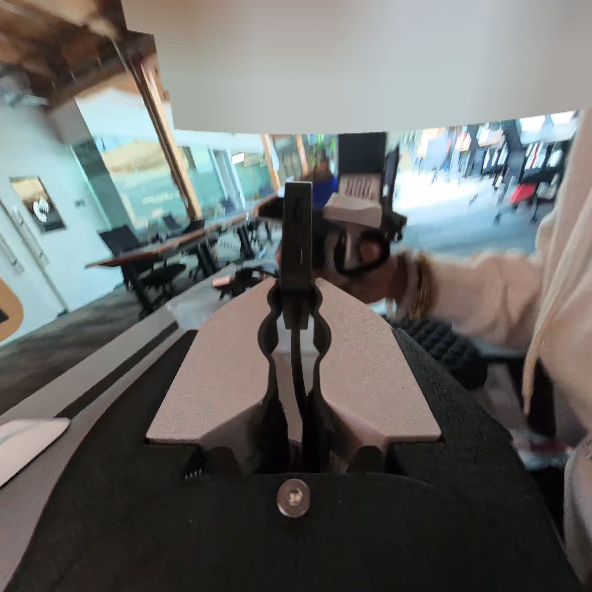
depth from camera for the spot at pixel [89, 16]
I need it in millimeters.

About 3359mm.

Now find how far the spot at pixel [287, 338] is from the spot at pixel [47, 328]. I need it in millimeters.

About 4829mm.

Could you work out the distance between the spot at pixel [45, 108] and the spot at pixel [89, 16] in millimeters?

About 1985mm.

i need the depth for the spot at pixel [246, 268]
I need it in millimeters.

About 454mm.

